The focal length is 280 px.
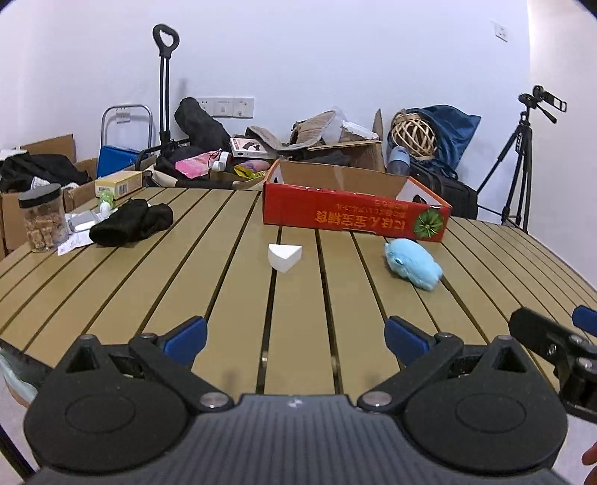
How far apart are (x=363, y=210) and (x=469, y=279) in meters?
0.206

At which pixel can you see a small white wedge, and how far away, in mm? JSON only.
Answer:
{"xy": [284, 256], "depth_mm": 344}

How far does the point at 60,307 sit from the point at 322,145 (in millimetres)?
716

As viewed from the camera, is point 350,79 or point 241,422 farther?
point 350,79

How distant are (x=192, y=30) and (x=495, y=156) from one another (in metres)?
1.596

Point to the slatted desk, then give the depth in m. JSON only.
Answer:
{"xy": [231, 261], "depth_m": 0.354}

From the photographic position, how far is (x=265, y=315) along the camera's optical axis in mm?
271

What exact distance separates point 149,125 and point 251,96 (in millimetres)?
489

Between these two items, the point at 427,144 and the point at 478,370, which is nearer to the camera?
the point at 478,370

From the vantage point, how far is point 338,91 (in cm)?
103.5

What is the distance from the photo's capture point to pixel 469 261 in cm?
42.0

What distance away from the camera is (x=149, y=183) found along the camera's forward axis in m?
0.728

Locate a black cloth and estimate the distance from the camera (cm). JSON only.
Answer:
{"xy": [131, 228], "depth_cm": 35.4}

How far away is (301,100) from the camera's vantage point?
105.7 cm

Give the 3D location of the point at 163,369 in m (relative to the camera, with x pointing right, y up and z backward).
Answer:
(-0.039, -0.035, -0.070)

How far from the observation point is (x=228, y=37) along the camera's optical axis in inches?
35.89

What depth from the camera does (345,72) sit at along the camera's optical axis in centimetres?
99.4

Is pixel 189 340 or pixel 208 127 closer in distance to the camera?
pixel 189 340

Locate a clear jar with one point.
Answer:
[42, 218]

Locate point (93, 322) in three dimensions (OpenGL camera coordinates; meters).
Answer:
(-0.204, -0.073, -0.220)

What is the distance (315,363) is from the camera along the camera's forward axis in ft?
0.723
